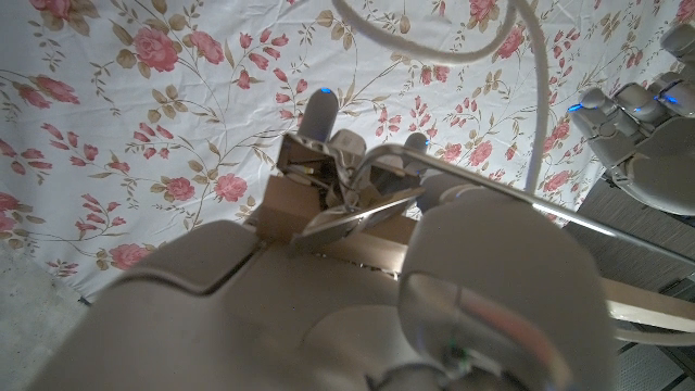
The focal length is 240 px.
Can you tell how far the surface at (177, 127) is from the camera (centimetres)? 38.0 centimeters
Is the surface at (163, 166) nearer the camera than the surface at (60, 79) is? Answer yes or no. no
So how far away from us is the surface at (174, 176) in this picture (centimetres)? 42.0 centimeters
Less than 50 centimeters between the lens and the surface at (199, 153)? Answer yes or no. yes
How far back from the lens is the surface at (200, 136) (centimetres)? 39.6 centimeters
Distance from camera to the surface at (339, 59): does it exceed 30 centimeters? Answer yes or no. yes
